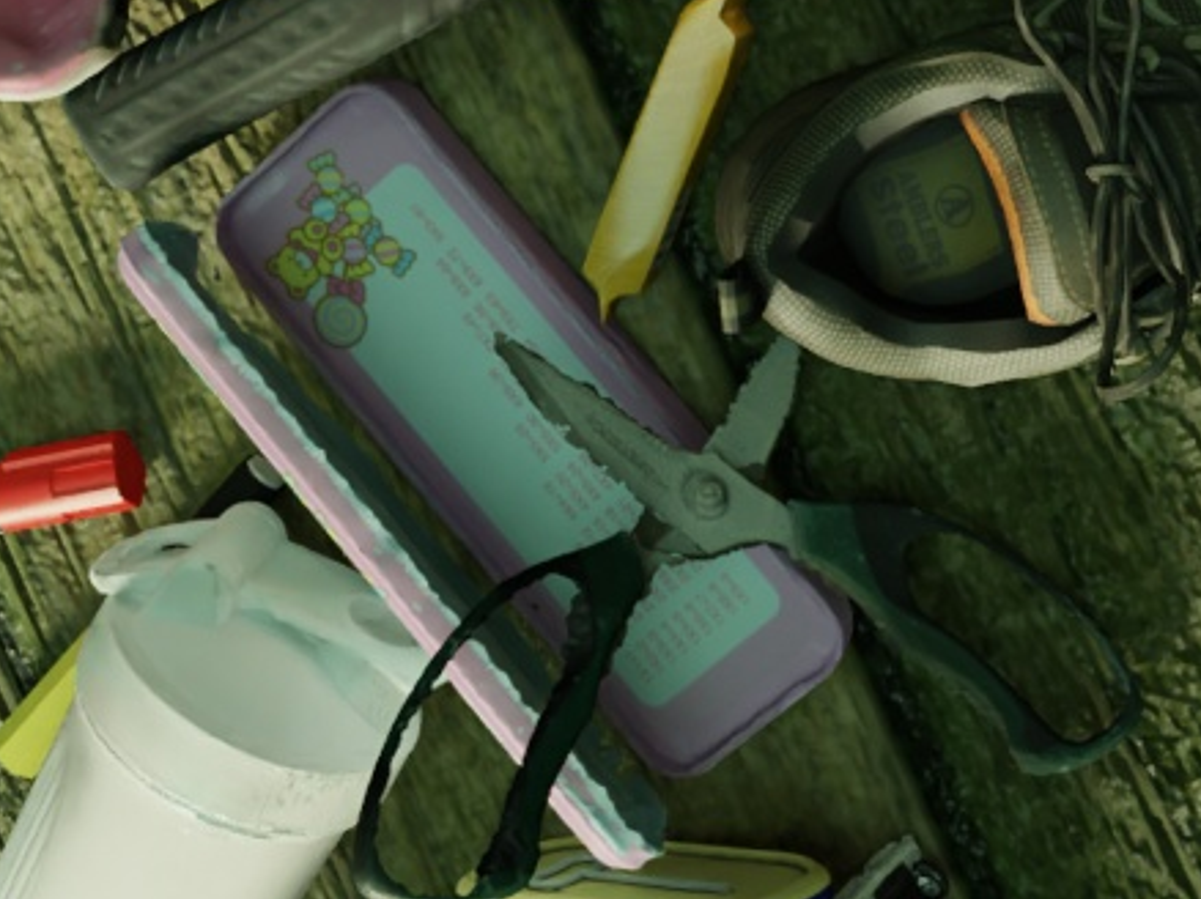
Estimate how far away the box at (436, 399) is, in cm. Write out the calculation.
Endpoints: (261, 160), (740, 748)
Actual span ~ 20.3 cm
Span in pixels = sqrt((740 - 261)**2 + (748 - 160)**2) = 758 px
Focal length ~ 2520 px
Distance from the camera = focal length * actual span / span in pixels = 2520 * 20.3 / 758 = 67.5 cm
